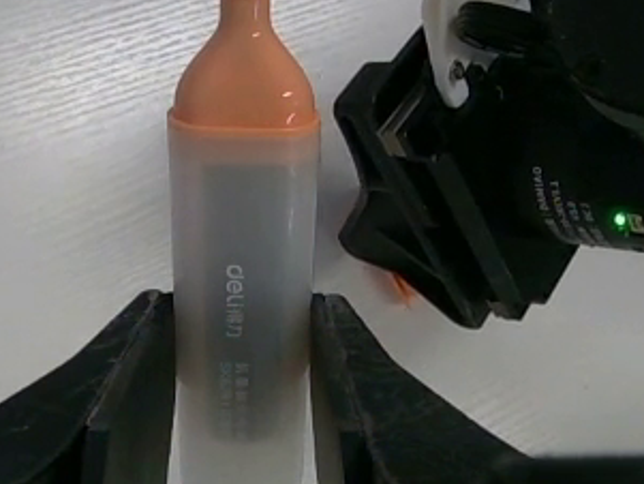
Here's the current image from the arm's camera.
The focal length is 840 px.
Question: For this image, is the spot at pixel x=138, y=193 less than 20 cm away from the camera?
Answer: No

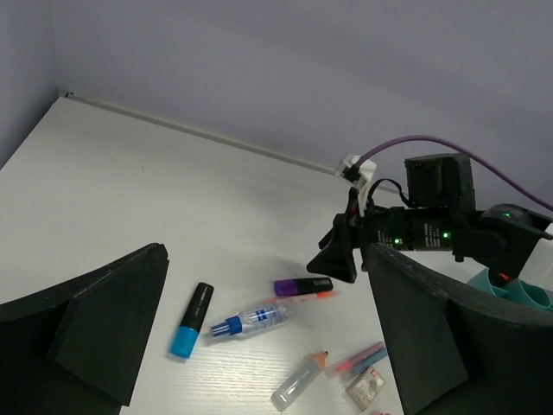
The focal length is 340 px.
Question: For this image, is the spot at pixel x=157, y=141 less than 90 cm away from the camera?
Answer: Yes

